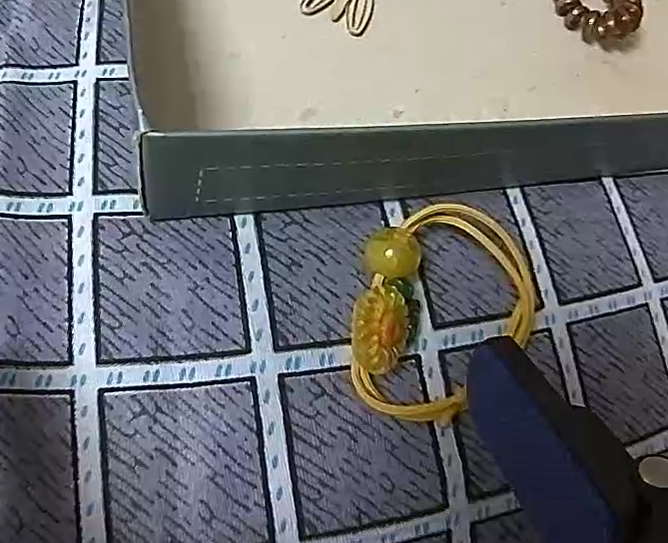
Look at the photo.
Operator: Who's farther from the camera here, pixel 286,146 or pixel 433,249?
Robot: Pixel 433,249
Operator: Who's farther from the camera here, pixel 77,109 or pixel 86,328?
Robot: Pixel 77,109
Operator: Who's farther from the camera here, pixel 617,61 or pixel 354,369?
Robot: Pixel 617,61
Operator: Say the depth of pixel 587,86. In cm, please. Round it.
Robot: Approximately 20 cm
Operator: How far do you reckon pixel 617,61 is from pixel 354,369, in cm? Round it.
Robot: Approximately 16 cm
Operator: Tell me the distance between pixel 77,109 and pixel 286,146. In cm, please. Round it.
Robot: Approximately 7 cm
